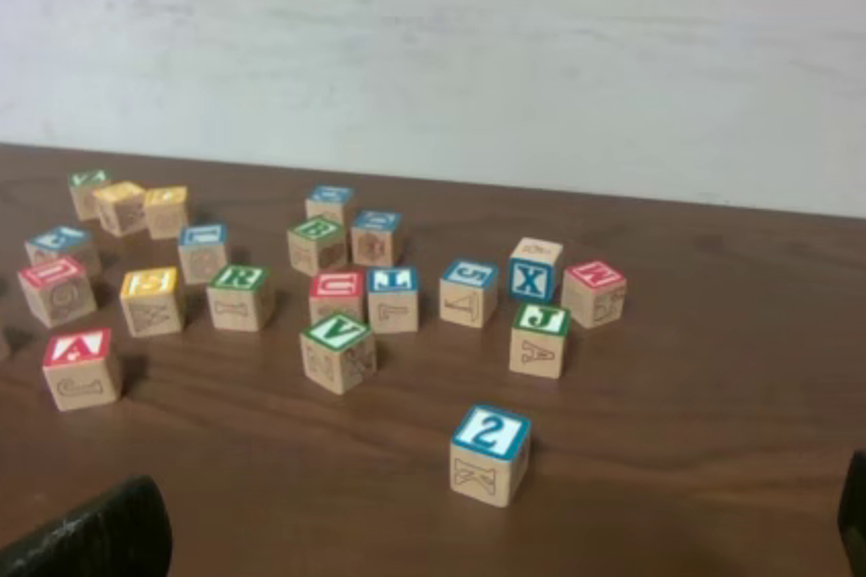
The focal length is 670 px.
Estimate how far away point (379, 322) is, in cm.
41.5
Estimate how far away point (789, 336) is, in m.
0.431
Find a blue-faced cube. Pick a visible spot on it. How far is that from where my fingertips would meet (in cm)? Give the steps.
Where the fingertips would meet: pixel (485, 527), depth ≈ 9.5 cm
Blue-faced cube: pixel (467, 285), depth ≈ 41.4 cm
Ahead = object depth - fingertip depth = 41.4 - 9.5 = 31.9 cm
Right of the fingertips ≈ -1.1 cm
Down from the fingertips ≈ -3.3 cm
Straight-line distance = √(ahead² + right² + down²) = √(31.9² + (-1.1)² + (-3.3)²) = 32.1 cm
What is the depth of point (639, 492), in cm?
31.5
